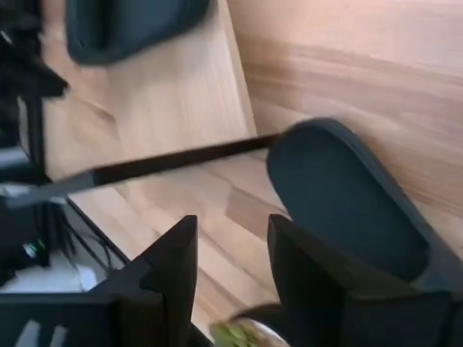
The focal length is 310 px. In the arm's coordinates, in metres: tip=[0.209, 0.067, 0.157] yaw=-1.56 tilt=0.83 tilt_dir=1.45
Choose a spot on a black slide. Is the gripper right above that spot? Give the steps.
Black slide: pixel (345, 200)
Going straight down, the gripper lands at: (398, 158)
Error right in the image ≈ -0.028 m
Error up in the image ≈ -0.037 m
Image right, in the arm's axes = (cos(yaw), sin(yaw)) = (cos(-1.56), sin(-1.56)) = (0.011, -1.000)
Image up, in the arm's axes = (-sin(yaw), cos(yaw)) = (1.000, 0.011)
Move = error right × image right + error up × image up = -0.028 × (0.011, -1.000) + (-0.037) × (1.000, 0.011) = (-0.037, 0.028) m
Target = tip + move = (0.209, 0.067) + (-0.037, 0.028) = (0.172, 0.095) m
Length of the move = √((-0.037)² + 0.028²) = 0.046 m
Lined up (within 0.02 m)? 0.046 ≥ 0.02, so no
